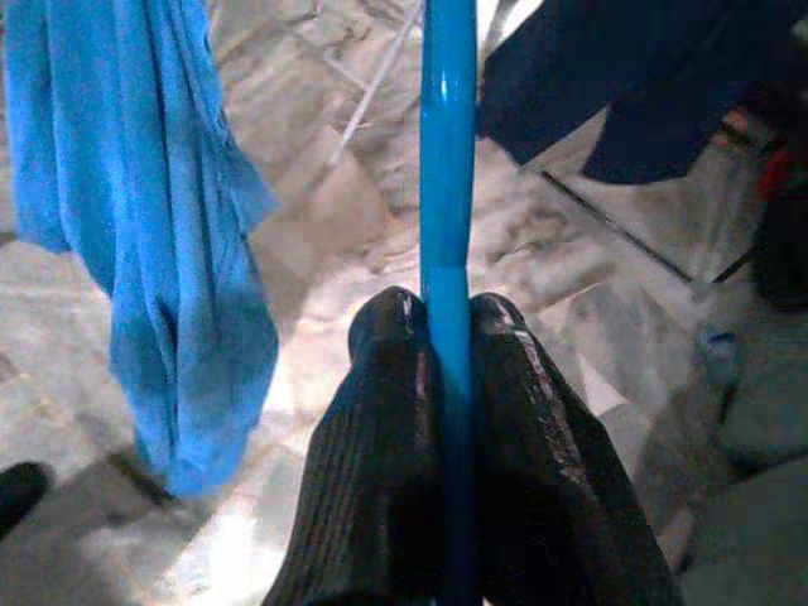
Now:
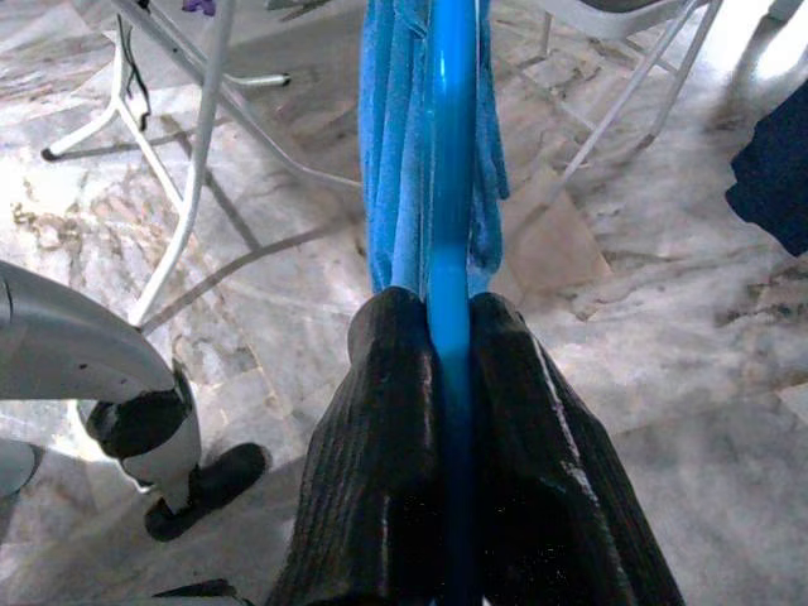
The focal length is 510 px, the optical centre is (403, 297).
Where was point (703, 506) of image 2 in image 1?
hidden
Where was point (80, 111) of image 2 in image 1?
out of view
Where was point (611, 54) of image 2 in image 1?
[380, 15]
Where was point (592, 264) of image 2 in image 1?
[381, 219]
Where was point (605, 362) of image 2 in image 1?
hidden
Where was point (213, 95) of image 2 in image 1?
out of view
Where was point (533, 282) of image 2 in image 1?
[327, 242]
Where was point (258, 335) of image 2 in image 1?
[14, 337]
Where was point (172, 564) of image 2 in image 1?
out of view
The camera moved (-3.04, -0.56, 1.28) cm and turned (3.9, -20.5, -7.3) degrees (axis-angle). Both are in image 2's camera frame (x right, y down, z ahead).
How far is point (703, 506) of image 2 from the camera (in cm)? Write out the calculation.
Match in image 1: hidden, so can't triangulate
Depth by eye ≈ 79.6 cm
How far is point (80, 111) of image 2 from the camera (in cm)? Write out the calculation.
Match in image 1: out of view, so can't triangulate
Depth by eye ≈ 125.3 cm
